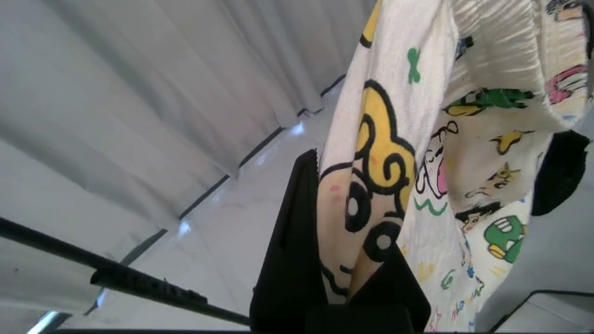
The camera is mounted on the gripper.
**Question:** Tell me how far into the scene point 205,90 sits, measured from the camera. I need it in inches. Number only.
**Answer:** 50.7

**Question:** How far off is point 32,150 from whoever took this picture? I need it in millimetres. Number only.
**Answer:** 1024

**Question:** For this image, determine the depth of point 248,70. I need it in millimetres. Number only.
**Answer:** 1344

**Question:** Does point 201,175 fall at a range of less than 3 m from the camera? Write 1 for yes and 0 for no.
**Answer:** 1

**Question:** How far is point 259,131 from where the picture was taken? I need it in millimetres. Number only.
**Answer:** 1542

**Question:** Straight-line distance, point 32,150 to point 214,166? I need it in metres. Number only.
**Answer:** 0.696

